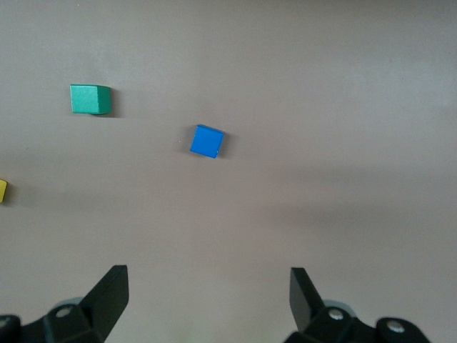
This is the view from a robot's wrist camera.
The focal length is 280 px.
**Question:** Should a hand pushing the green block at <91, 99> toward the gripper rest on its left side, camera's view?
**Answer:** yes

**Question:** Drawing a vertical line through the blue block at <207, 142>, how many of the green block at <91, 99> and the blue block at <207, 142> lie strictly to its right in the picture: one or none?
**Answer:** none

